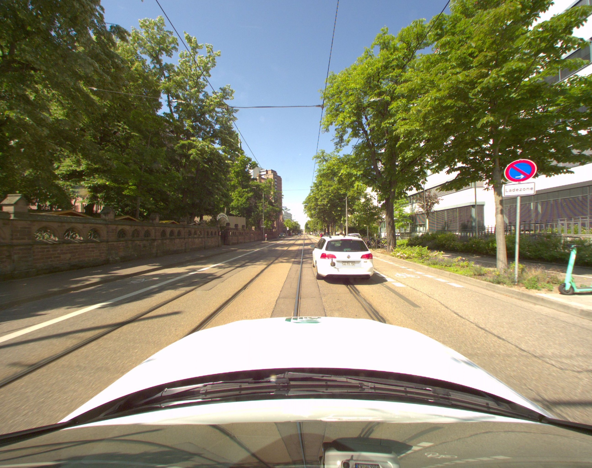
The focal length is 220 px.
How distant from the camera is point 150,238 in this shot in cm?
1429

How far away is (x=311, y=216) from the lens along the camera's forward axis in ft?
202

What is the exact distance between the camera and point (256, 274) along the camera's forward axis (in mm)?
8452

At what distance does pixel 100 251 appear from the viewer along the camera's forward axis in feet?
34.6

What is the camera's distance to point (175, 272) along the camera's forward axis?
969cm

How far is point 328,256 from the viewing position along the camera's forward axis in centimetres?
652

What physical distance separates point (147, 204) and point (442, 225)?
103ft

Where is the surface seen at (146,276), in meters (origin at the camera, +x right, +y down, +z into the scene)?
(-6.46, 1.79, 9.28)

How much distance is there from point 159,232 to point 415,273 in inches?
603

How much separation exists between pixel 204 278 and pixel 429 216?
30472 millimetres

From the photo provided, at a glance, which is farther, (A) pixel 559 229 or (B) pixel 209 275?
(A) pixel 559 229

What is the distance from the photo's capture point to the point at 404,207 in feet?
104

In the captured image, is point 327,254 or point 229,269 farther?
point 229,269

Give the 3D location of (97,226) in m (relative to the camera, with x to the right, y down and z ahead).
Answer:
(-9.62, -0.31, 10.54)

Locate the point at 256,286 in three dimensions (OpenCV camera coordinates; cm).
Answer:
(-129, 156, 654)

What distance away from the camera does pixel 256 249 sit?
23.6 m

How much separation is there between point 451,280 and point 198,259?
1407 centimetres

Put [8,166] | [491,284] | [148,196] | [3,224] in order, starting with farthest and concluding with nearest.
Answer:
[148,196] > [8,166] > [3,224] > [491,284]

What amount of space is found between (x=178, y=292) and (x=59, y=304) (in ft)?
8.52

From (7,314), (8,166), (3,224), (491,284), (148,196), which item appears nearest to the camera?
(7,314)

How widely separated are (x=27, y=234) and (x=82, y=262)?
2.29m

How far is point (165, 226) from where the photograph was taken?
1580cm
